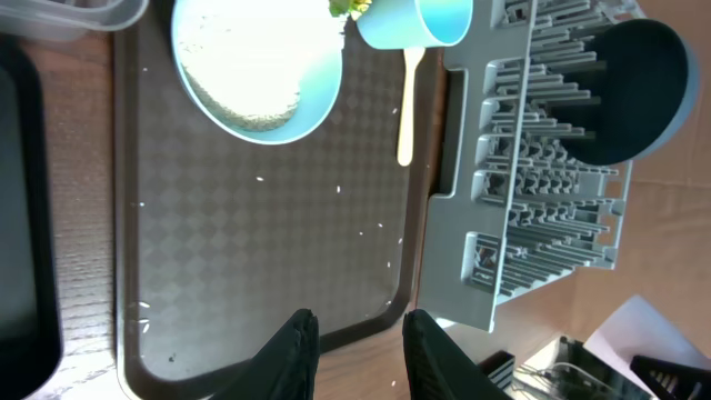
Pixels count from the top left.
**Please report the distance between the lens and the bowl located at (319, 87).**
28.2 centimeters.

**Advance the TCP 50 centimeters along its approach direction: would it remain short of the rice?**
No.

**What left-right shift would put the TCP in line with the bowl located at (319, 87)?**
Left: 3.0 centimeters.

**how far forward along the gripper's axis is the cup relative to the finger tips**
25.3 centimeters.

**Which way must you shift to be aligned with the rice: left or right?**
Left.

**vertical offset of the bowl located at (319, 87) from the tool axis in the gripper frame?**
Up: 2.8 centimeters.

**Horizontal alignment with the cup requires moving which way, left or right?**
Right.

